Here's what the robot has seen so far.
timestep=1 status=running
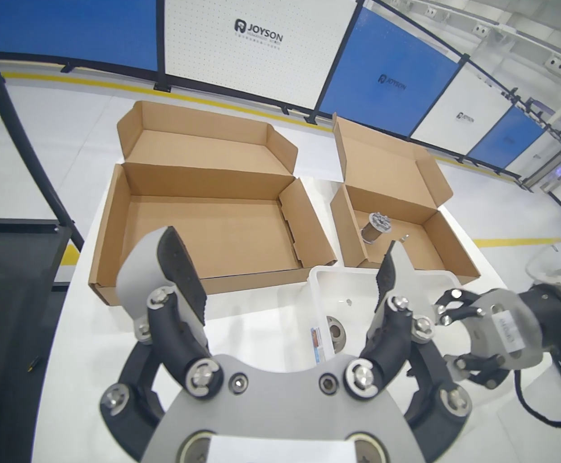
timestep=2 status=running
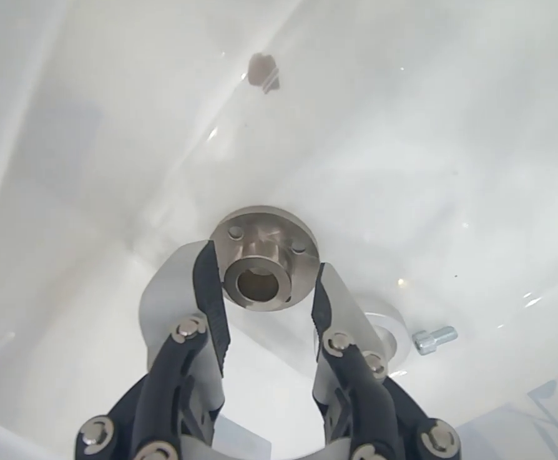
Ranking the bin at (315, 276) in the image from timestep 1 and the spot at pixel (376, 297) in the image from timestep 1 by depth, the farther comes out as the spot at pixel (376, 297) in the image from timestep 1.
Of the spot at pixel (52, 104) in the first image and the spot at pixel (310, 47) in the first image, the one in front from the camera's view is the spot at pixel (52, 104) in the first image.
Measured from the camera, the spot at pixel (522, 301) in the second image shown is 158 mm away.
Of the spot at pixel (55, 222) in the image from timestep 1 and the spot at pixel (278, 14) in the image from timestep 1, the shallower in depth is the spot at pixel (55, 222) in the image from timestep 1.
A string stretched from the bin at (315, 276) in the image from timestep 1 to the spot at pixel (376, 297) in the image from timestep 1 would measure 199 mm.
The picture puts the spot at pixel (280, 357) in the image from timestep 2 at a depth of 179 mm.
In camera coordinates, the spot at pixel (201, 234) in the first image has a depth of 379 mm.
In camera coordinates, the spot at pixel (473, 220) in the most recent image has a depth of 142 mm.
